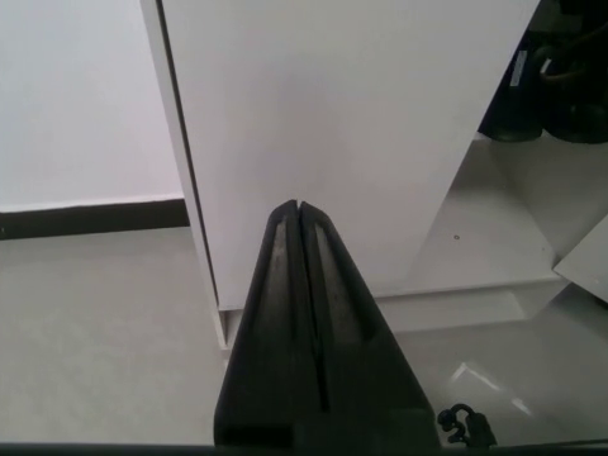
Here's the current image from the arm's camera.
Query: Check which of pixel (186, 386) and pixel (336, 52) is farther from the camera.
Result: Pixel (186, 386).
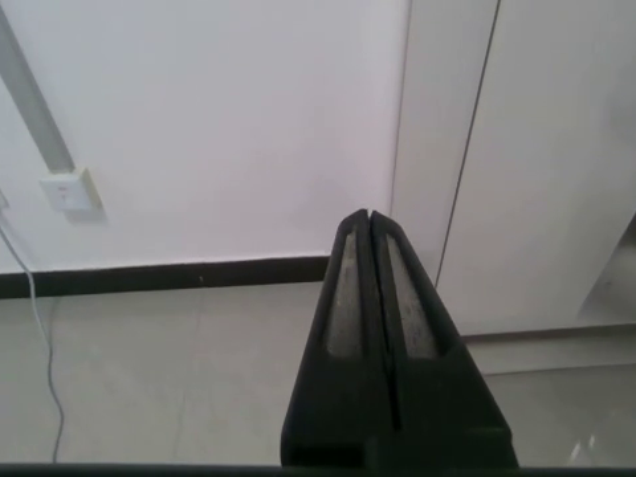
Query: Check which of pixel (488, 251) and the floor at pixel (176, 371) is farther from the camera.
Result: The floor at pixel (176, 371).
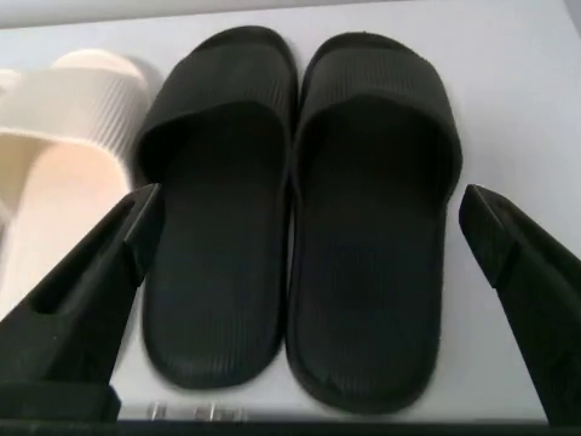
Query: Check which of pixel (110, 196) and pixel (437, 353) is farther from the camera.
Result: Pixel (110, 196).
